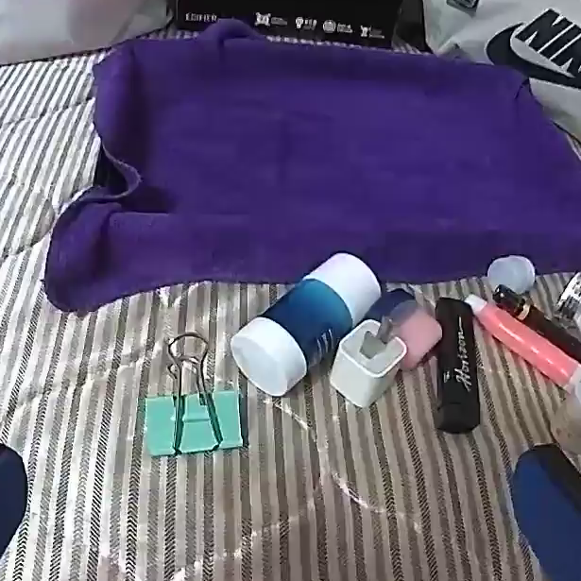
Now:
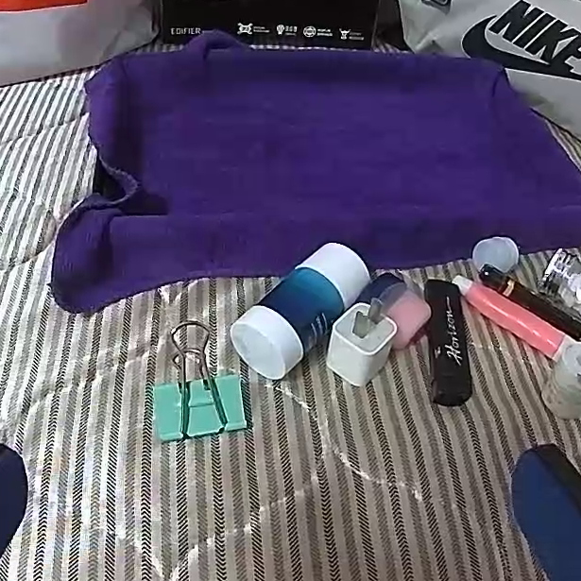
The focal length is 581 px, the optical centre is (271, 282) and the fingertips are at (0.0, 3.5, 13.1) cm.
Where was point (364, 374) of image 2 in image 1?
[368, 395]
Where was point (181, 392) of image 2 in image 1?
[175, 405]
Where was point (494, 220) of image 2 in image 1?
[511, 238]
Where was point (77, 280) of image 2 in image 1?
[73, 277]
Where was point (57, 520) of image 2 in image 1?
[38, 532]
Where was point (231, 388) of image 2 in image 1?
[229, 404]
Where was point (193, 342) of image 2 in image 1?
[191, 352]
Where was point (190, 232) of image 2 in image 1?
[194, 233]
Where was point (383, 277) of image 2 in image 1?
[393, 292]
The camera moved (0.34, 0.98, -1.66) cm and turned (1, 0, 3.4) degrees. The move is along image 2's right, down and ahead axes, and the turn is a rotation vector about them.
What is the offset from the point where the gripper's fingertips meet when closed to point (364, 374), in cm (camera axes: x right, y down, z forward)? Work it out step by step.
Same point in image 1: (368, 395)
Lens distortion: small
Without the rotation = (368, 395) rotated by (-1, 0, -3.4) degrees = (375, 400)
Disparity in y = 400 − 374 = 26 px
Pixels from centre = 400 − 282 = 118 px
Depth = (focal length × move down − pixels from centre × move ahead) / disparity = (581 × 0.98 − 118 × (-1.66)) / 26 = (569.38 − (-195.88)) / 26 = 765.26 / 26 = 29.4 cm
Right of the camera ≈ 4.8 cm
Down from the camera ≈ 4.8 cm
Offset = (right, down, depth) − fingertips = (4.8, 4.8, 29.4) − (0.0, 3.5, 13.1) = (4.8, 1.3, 16.3) cm
Would the fingertips close on that exact spot? no
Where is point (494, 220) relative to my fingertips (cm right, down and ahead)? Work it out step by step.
Same point in image 1: (511, 238)
Lens distortion: too large to triangulate
Depth ≈ 33.5 cm
Right of the camera ≈ 13.6 cm
Down from the camera ≈ -3.8 cm
Offset = (right, down, depth) − fingertips = (13.6, -3.8, 33.5) − (0.0, 3.5, 13.1) = (13.6, -7.3, 20.4) cm
Would the fingertips close on that exact spot? no
